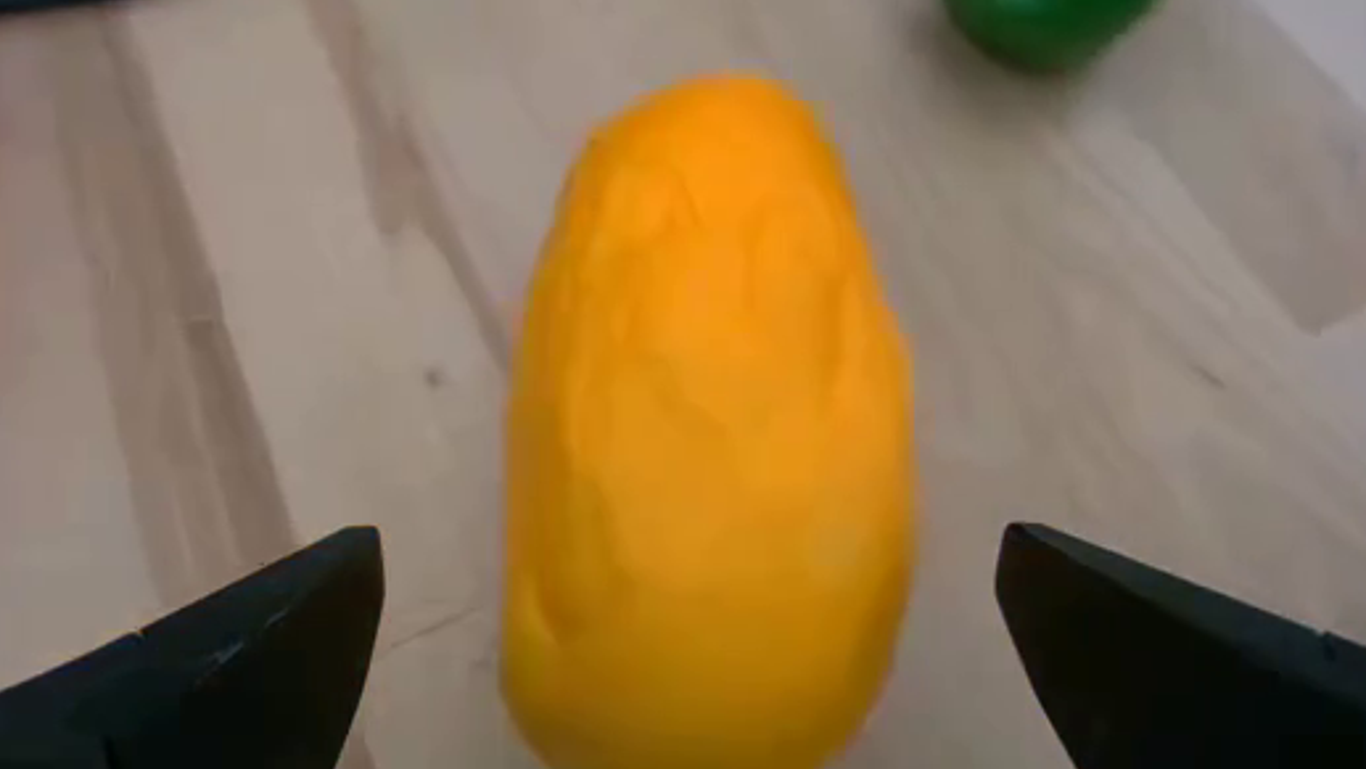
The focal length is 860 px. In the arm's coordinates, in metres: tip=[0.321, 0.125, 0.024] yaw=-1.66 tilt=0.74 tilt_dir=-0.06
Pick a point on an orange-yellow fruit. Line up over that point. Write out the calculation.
Orange-yellow fruit: at (712, 458)
Where the gripper would land: (688, 555)
Offset right in the image ≈ 0.002 m
Offset up in the image ≈ 0.007 m
Image right, in the arm's axes = (cos(yaw), sin(yaw)) = (cos(-1.66), sin(-1.66)) = (-0.089, -0.996)
Image up, in the arm's axes = (-sin(yaw), cos(yaw)) = (0.996, -0.089)
Move = offset right × image right + offset up × image up = 0.002 × (-0.089, -0.996) + 0.007 × (0.996, -0.089) = (0.007, -0.003) m
Target = tip + move = (0.321, 0.125) + (0.007, -0.003) = (0.328, 0.122) m
Length of the move = √(0.007² + (-0.003)²) = 0.008 m
Lined up before moving (within 0.02 m)? 0.008 < 0.02, so yes
